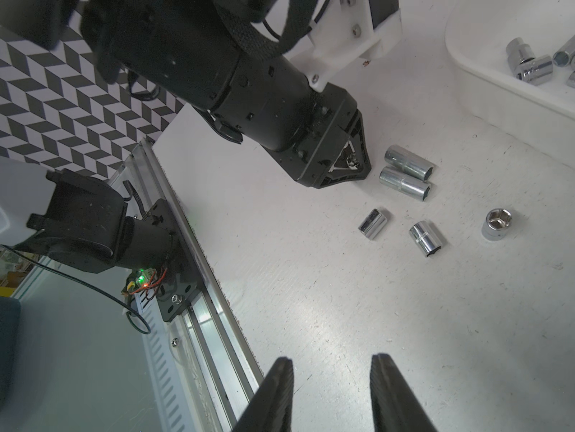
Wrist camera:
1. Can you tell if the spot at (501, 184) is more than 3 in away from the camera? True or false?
true
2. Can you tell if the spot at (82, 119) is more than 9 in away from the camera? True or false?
true
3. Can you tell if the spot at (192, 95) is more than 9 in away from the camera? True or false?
false
